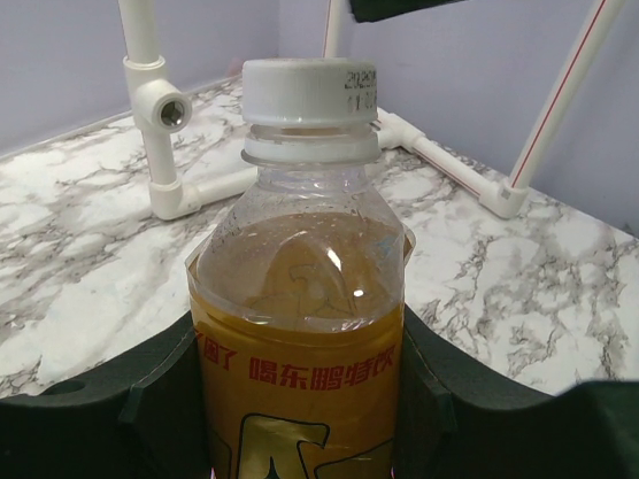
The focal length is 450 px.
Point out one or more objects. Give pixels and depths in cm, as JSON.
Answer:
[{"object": "bottle", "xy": [300, 347], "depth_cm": 8.9}]

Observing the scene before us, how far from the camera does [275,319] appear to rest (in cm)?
9.0

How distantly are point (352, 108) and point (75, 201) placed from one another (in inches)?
19.56

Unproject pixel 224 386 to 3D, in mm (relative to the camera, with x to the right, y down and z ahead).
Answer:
(-21, 32, 98)

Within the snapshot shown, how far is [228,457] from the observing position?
105 mm

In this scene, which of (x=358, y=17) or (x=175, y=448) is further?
(x=358, y=17)

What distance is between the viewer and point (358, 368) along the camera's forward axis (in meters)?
0.092

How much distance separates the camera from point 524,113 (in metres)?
0.649

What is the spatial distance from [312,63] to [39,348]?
1.251ft

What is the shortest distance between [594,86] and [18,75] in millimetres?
718

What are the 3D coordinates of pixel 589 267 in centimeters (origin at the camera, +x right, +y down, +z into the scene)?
(32.5, 3.3, 53.4)

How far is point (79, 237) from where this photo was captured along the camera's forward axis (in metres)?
0.464

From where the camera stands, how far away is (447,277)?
0.491 metres

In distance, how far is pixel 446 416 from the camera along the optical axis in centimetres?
7.2

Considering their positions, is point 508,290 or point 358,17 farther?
point 508,290

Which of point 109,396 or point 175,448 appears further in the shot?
point 175,448

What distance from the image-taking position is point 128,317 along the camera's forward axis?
39.9 cm

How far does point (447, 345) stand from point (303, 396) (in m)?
0.034
